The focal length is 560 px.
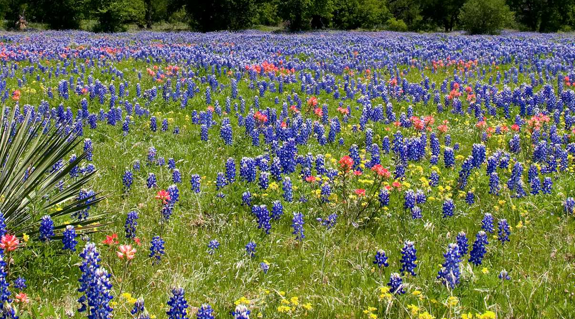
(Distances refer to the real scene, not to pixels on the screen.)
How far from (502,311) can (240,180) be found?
3.27 metres

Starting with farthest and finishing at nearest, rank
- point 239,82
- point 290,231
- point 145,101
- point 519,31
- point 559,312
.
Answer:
point 519,31 → point 239,82 → point 145,101 → point 290,231 → point 559,312

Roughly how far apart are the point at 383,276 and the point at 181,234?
187 cm

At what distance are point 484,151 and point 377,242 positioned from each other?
254 centimetres

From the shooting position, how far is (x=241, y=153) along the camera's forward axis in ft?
25.7

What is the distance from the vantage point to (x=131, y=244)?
4.61 meters

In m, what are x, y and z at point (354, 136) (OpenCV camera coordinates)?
(1.03, -0.36, 8.72)

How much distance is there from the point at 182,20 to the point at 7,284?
63273mm

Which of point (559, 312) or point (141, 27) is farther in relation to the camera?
point (141, 27)

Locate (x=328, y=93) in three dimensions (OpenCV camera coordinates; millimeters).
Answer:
(893, -1474, 12315)

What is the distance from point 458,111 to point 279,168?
5137mm

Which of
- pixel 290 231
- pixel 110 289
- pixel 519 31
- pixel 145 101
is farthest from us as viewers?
pixel 519 31

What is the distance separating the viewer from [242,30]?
37.6 m

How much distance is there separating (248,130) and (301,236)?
3.85 meters

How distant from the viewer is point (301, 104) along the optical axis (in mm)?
10860

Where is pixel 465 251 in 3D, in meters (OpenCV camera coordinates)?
(1.40, 0.72, 4.53)

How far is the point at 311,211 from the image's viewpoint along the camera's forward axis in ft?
18.5

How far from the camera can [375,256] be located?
4.76 meters

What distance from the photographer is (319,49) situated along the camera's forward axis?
20.1m

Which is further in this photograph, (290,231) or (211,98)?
(211,98)

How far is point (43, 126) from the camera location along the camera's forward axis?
15.9 ft

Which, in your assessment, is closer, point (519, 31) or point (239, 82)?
point (239, 82)

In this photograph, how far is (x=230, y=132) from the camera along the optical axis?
818cm
